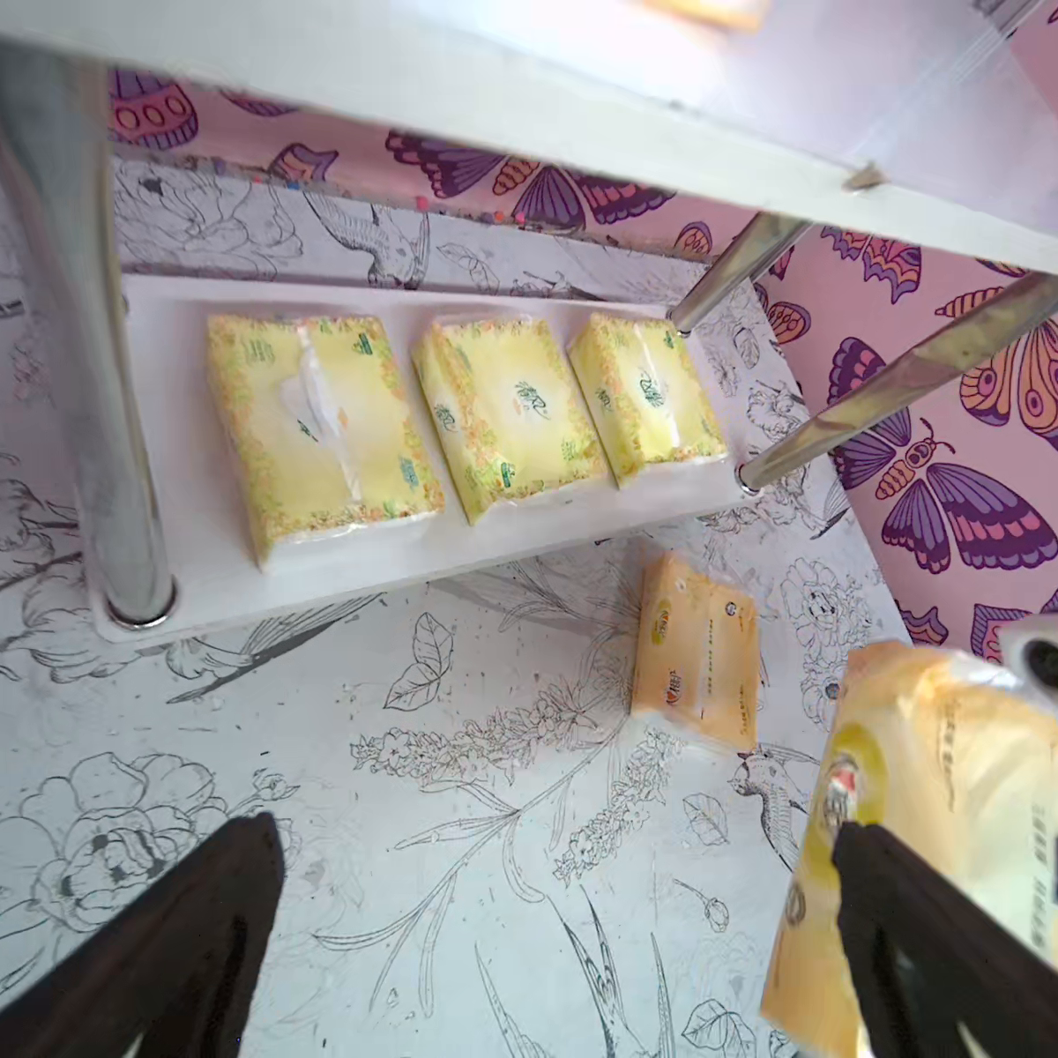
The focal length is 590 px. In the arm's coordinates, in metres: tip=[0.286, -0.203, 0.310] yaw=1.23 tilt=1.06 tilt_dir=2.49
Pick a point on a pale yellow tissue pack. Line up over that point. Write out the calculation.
Pale yellow tissue pack: at (308, 394)
Spot straight below the gripper: (297, 869)
Error right in the picture ~ -0.052 m
Error up in the picture ~ 0.201 m
Picture right, in the arm's axes = (cos(yaw), sin(yaw)) = (cos(1.23), sin(1.23)) = (0.334, 0.942)
Picture up, in the arm's axes = (-sin(yaw), cos(yaw)) = (-0.942, 0.334)
Move = error right * picture right + error up * picture up = -0.052 * (0.334, 0.942) + 0.201 * (-0.942, 0.334) = (-0.207, 0.018) m
Target = tip + move = (0.286, -0.203) + (-0.207, 0.018) = (0.079, -0.185) m
Length of the move = sqrt((-0.207)**2 + 0.018**2) = 0.208 m
Lined up already (within 0.02 m)? 0.208 >= 0.02, so no
